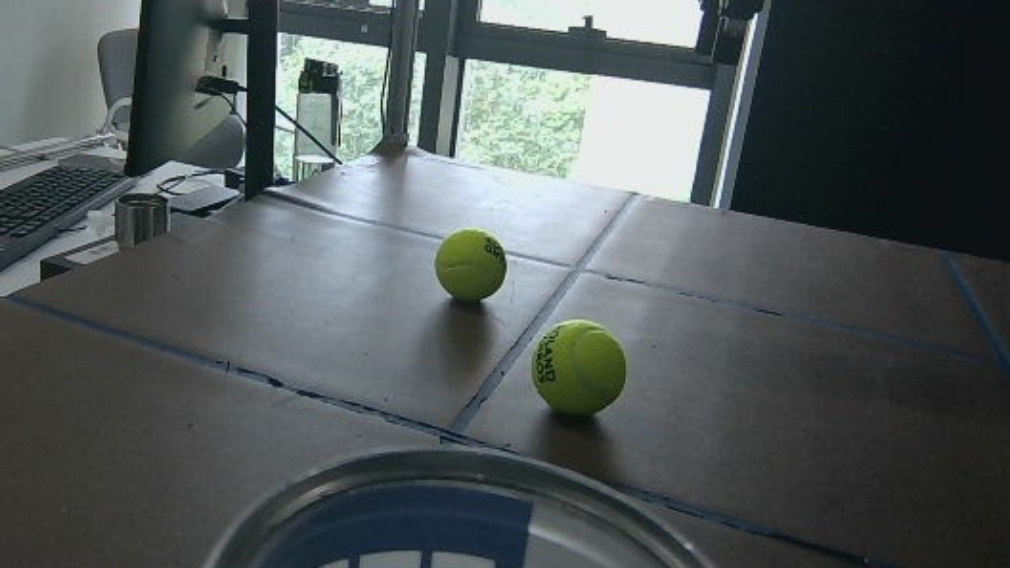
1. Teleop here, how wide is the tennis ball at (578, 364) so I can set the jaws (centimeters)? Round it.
6 cm
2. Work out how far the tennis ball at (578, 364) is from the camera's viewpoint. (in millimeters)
615 mm
